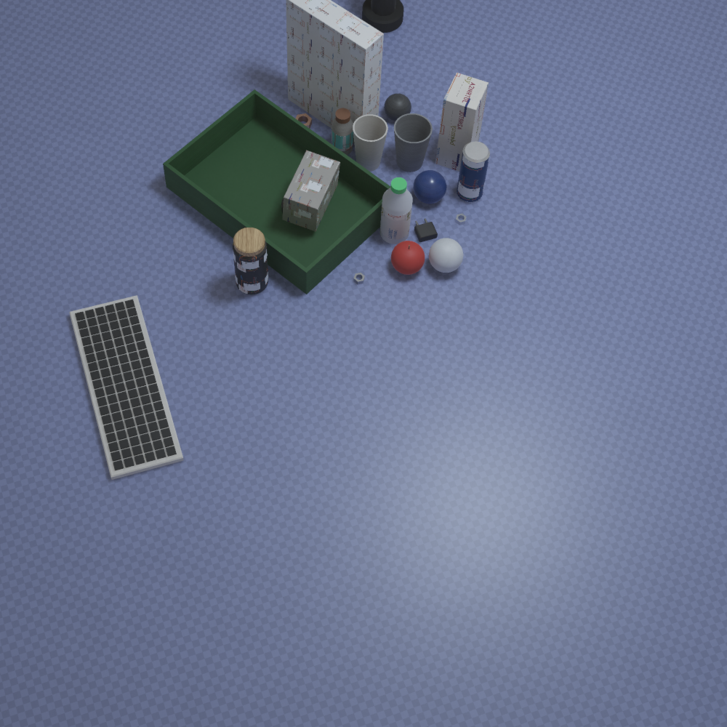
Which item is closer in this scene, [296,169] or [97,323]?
[97,323]

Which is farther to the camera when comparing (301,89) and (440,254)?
(301,89)

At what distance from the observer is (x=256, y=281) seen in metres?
2.510

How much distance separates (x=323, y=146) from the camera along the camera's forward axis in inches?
104.74

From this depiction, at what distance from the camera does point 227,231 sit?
261.2cm

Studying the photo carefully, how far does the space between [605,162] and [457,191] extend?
32.4 cm

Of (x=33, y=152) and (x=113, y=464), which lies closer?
(x=113, y=464)

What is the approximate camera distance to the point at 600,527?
2335mm

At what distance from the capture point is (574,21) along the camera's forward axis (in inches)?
115.73

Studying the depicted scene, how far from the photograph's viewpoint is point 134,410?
2.400m

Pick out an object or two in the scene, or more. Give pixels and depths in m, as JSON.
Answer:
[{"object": "can", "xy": [472, 171], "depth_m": 2.592}, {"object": "box", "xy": [332, 60], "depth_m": 2.590}]

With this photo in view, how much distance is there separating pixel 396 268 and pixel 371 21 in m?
0.643

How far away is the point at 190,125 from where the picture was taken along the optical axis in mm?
2756

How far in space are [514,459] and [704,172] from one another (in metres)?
0.787

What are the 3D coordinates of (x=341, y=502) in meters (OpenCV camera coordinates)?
(-0.039, 0.244, 2.342)

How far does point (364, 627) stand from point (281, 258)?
2.367 ft

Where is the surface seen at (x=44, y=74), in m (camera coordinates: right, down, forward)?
(-0.672, -0.609, 2.811)

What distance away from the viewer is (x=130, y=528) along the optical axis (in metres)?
2.304
